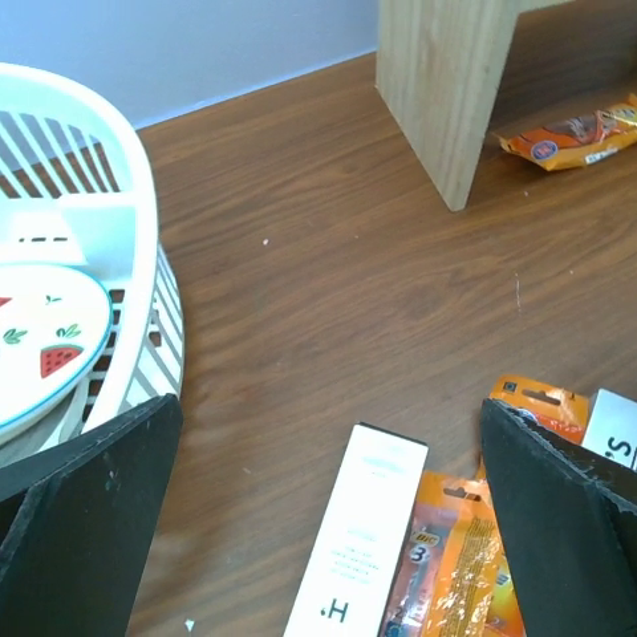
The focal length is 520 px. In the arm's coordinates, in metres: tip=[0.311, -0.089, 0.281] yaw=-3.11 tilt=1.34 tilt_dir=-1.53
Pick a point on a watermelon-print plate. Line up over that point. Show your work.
Watermelon-print plate: at (12, 332)
Where the gripper would land: (352, 520)
Gap right in the image ≈ -0.263 m
Gap up in the image ≈ 0.135 m
Image right, in the arm's axes = (cos(yaw), sin(yaw)) = (cos(-3.11), sin(-3.11)) = (-1.000, -0.032)
Image up, in the arm's axes = (-sin(yaw), cos(yaw)) = (0.032, -1.000)
Move = gap right × image right + gap up × image up = -0.263 × (-1.000, -0.032) + 0.135 × (0.032, -1.000) = (0.267, -0.127) m
Goal = tip + move = (0.311, -0.089) + (0.267, -0.127) = (0.578, -0.216) m
Length of the move = √(0.267² + (-0.127)²) = 0.296 m
Lined up before the move (within 0.02 m)? 0.296 ≥ 0.02, so no
